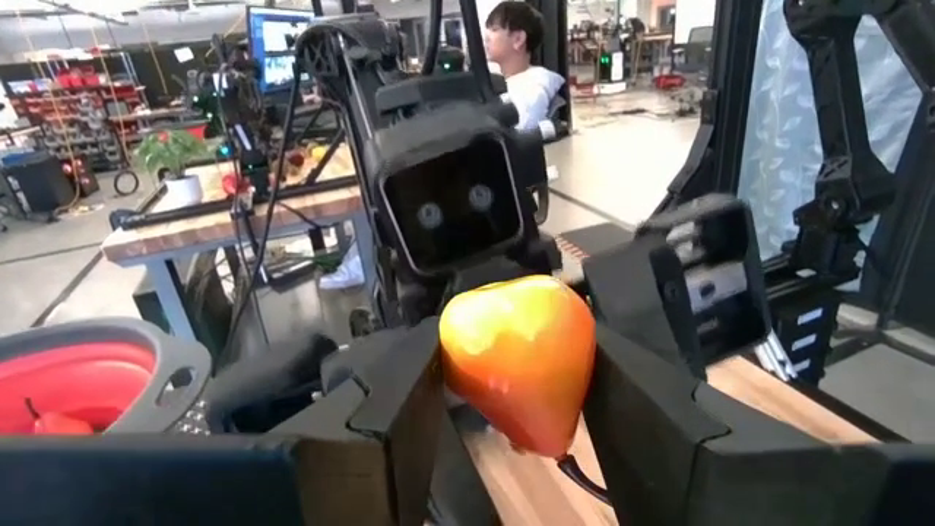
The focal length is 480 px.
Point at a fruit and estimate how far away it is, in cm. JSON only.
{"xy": [519, 358], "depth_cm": 8.4}
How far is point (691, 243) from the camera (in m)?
0.160
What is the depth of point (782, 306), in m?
0.631
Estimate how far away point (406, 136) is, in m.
0.168
